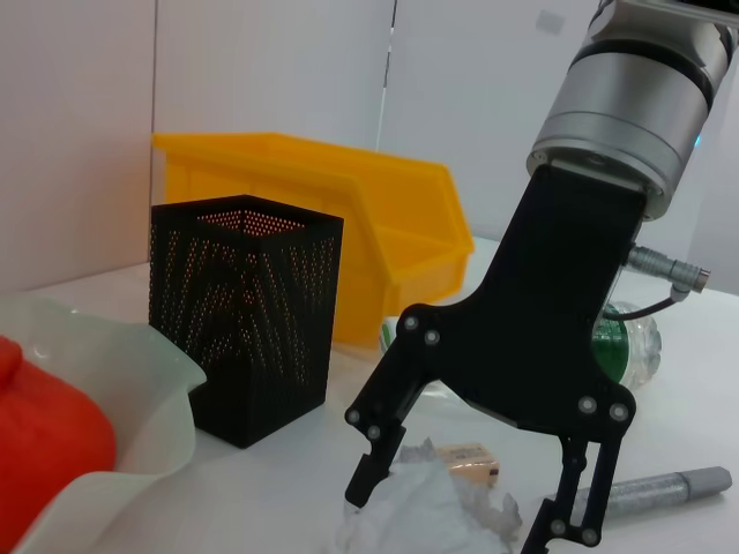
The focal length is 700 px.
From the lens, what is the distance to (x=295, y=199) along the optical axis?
0.48 m

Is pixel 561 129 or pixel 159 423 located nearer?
pixel 561 129

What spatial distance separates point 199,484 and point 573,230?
20.6cm

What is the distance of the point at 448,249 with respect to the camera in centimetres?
56.3

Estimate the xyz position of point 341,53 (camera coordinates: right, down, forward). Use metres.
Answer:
(-0.024, -0.264, 0.821)

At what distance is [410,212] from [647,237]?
0.38 meters

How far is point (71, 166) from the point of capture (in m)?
0.54

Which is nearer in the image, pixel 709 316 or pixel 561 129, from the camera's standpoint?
pixel 561 129

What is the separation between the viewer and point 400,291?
1.522 ft

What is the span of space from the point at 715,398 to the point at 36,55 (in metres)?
0.53

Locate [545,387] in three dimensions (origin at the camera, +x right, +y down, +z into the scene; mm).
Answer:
(55, 32, 213)

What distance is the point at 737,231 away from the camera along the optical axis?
2289mm

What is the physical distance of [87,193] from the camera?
561 mm

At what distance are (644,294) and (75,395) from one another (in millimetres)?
593

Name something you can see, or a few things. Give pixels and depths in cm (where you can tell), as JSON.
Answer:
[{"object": "adjacent eraser", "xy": [472, 465], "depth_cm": 34.1}, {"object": "paper ball", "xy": [430, 508]}]

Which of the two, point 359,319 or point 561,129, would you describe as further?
point 359,319

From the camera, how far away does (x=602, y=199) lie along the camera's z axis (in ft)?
0.70

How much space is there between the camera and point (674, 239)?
81.2 cm
